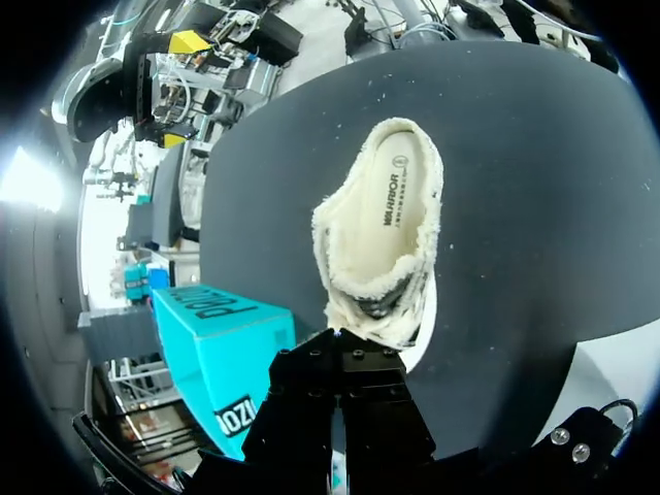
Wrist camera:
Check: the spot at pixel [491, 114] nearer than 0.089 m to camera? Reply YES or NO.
NO

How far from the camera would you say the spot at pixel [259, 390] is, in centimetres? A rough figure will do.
25 cm

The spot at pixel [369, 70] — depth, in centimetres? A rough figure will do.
23 cm

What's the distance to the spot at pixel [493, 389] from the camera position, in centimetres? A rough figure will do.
16 cm

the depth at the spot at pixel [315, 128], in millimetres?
290 mm

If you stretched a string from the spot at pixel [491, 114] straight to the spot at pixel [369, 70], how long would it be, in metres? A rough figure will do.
0.19 m

